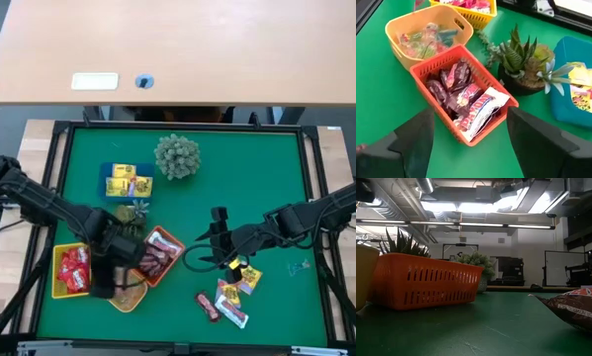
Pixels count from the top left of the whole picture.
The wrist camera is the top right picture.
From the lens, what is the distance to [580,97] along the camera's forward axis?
0.403 metres

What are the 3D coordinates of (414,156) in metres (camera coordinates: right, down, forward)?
(-0.022, 0.025, 0.066)

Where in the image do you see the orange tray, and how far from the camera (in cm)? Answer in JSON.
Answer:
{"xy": [423, 70], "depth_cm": 31.1}

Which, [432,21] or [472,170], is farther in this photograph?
[432,21]

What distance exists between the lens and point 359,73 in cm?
31.6

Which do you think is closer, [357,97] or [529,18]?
[357,97]

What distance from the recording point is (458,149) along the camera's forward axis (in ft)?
0.997

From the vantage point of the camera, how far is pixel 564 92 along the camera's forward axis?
348 mm

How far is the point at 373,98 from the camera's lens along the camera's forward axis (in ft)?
0.990

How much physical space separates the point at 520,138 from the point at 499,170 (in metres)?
0.241

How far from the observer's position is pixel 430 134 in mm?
90

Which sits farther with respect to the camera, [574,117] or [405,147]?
[574,117]

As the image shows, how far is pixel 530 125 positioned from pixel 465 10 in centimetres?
37.0

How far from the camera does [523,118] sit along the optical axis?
3.54 inches

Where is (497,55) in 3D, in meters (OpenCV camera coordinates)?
(0.041, -0.058, 0.335)

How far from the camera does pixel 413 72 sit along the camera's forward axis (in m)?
0.284

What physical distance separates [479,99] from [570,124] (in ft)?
0.671
